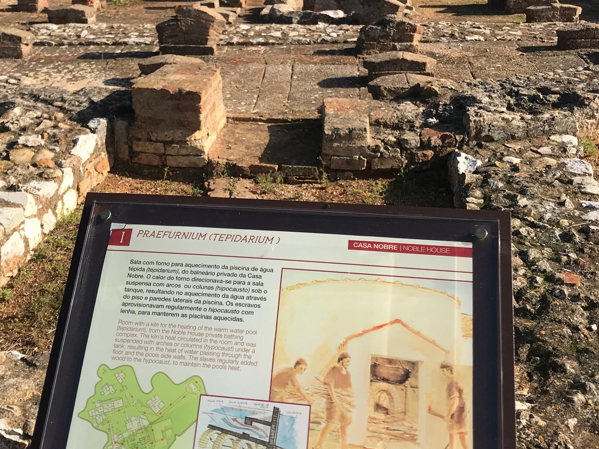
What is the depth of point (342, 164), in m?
6.47
